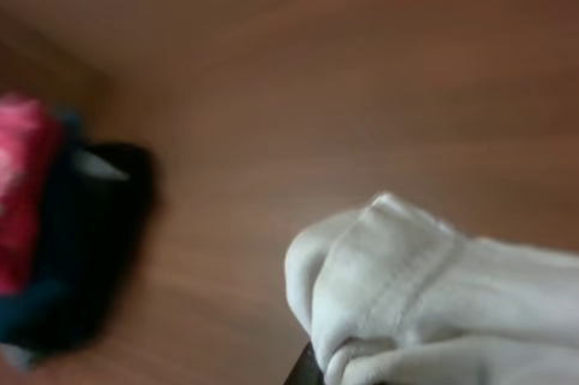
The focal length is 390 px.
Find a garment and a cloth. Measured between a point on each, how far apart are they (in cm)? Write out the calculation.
Garment: at (44, 320), depth ≈ 42.0 cm
Cloth: at (9, 130), depth ≈ 43.4 cm
Offset across the image ≈ 21.4 cm
Depth offset = 43.4 - 42.0 = 1.4 cm
Total distance = √(offset across the image² + depth offset²) = √(21.4² + 1.4²) = 21.4 cm
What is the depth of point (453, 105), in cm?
27.0
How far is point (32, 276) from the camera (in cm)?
40.3
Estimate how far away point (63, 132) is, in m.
0.477
